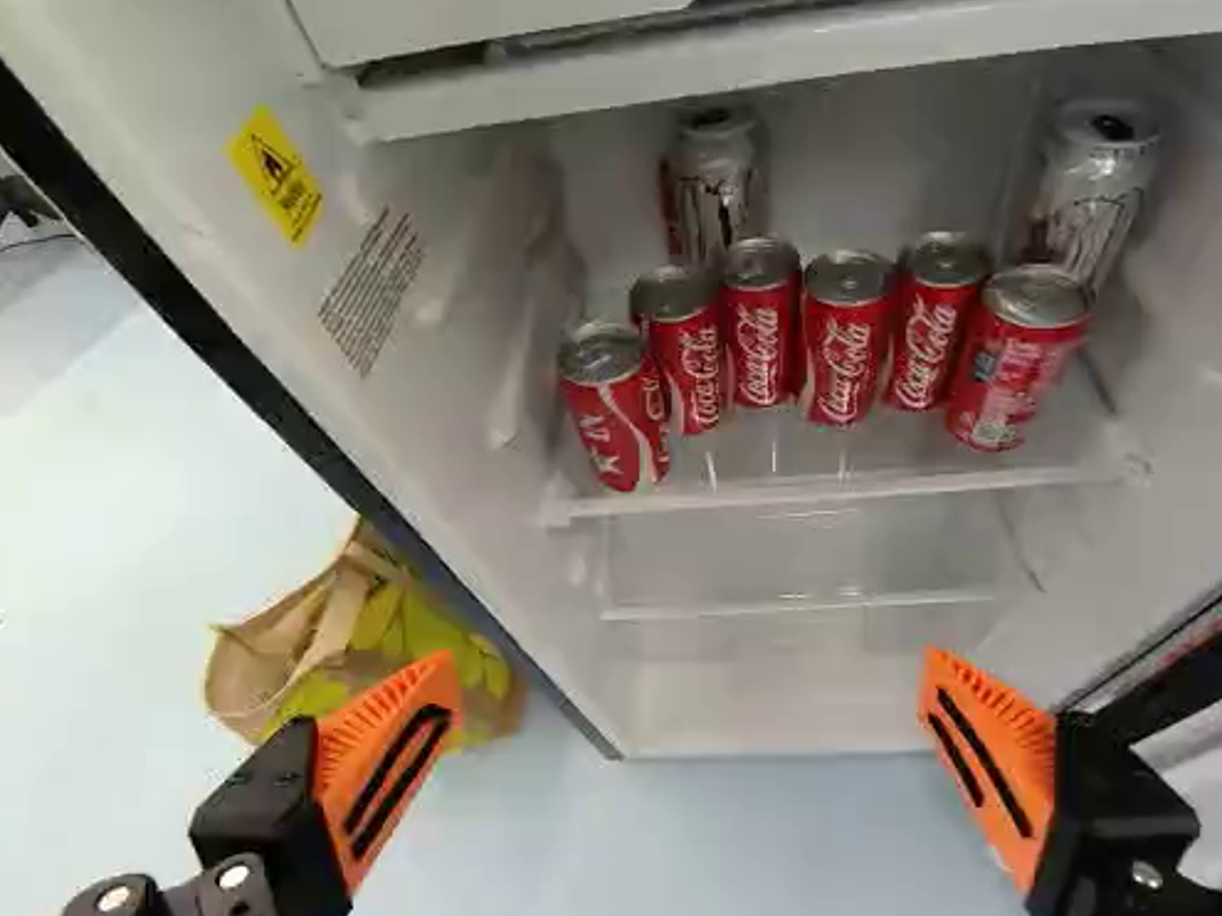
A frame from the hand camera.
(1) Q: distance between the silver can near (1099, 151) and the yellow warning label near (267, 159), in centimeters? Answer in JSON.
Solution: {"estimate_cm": 37.9}
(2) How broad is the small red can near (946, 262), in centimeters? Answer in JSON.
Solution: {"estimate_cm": 3.8}
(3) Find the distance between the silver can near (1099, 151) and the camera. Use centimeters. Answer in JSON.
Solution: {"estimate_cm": 30.3}
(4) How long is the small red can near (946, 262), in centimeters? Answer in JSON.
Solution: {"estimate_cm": 10.9}
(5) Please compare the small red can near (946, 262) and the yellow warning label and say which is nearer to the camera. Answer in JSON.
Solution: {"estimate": "yellow warning label"}
